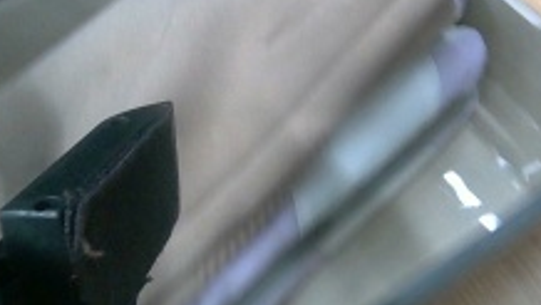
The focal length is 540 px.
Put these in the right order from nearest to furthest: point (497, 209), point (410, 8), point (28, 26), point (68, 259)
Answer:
point (68, 259)
point (410, 8)
point (497, 209)
point (28, 26)

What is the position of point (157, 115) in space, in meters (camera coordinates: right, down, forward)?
(-0.018, -0.006, 0.091)

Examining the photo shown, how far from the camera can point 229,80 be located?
168 millimetres

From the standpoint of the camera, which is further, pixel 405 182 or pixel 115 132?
pixel 405 182

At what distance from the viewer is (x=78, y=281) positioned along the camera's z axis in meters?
0.070

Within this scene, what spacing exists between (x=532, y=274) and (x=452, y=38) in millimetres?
100

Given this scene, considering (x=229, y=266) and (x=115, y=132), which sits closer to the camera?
(x=115, y=132)

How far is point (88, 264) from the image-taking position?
0.234 feet

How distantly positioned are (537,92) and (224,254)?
148 millimetres

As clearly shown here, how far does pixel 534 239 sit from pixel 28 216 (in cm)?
20.3

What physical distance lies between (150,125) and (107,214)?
0.058 ft

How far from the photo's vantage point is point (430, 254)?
8.59 inches

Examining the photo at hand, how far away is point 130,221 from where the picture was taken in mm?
82

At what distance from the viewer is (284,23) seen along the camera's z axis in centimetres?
16.4

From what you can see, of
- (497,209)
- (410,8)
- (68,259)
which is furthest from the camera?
(497,209)

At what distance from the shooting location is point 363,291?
21.8 centimetres

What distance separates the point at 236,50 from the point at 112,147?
0.309 feet

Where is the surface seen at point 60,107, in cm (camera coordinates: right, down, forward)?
(-7.2, -1.6, 19.6)

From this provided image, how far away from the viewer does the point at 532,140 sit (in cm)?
22.8

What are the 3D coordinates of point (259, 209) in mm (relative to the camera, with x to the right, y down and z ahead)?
(-3, 17, 170)

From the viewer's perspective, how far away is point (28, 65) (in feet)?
0.827

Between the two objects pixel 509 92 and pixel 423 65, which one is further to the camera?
pixel 509 92

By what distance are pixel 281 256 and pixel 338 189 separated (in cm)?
2.9
